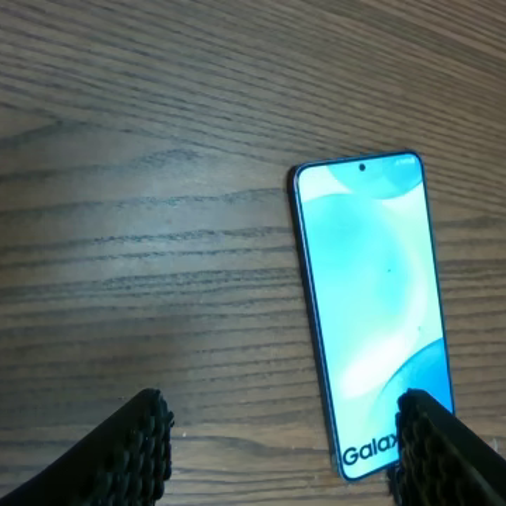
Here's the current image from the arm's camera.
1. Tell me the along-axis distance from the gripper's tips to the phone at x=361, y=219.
139 millimetres.
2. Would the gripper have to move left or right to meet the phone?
Right.
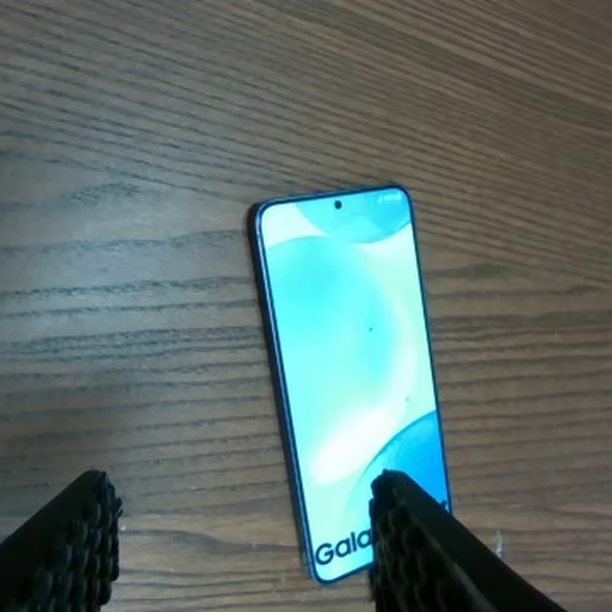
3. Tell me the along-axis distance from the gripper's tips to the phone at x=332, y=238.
143 millimetres.
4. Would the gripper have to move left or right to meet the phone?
Right.
